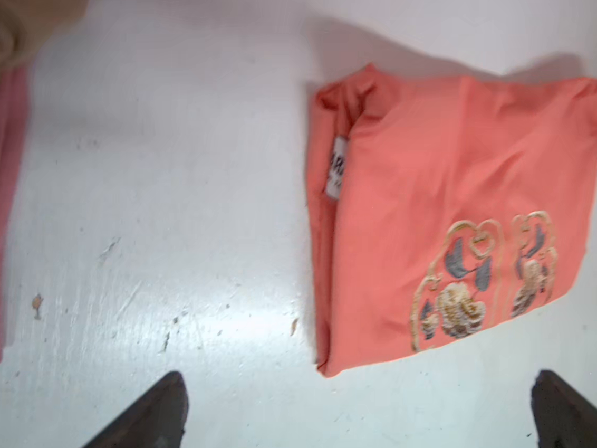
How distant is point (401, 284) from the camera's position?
22.0cm

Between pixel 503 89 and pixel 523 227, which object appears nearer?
pixel 503 89

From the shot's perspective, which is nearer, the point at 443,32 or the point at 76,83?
the point at 76,83

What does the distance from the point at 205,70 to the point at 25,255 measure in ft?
0.352

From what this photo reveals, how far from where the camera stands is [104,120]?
0.169 metres

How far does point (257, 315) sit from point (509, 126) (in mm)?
206

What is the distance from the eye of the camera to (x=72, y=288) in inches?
7.23

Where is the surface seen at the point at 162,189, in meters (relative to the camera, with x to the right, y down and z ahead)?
(-0.063, -0.017, 0.184)

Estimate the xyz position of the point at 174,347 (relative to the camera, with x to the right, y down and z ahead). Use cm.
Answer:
(-6.2, 6.0, 20.6)

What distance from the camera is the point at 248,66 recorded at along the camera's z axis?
0.181m

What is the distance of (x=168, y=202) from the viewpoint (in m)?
0.186

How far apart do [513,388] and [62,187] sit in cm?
38.1

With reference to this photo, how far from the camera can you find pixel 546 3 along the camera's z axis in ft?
0.763

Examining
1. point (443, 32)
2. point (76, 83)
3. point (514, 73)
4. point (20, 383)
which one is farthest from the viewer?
point (514, 73)

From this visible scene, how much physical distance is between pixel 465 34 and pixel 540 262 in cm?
17.8

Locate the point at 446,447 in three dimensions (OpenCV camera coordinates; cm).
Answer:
(13.2, 18.2, 30.8)

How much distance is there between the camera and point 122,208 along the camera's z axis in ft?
0.594

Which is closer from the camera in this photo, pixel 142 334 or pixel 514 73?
pixel 142 334

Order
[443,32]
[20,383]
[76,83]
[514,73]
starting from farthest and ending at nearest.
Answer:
[514,73], [443,32], [20,383], [76,83]

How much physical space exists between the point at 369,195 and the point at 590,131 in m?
0.215

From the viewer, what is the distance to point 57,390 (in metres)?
0.193

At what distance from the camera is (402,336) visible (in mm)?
229

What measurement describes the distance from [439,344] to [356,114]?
160mm
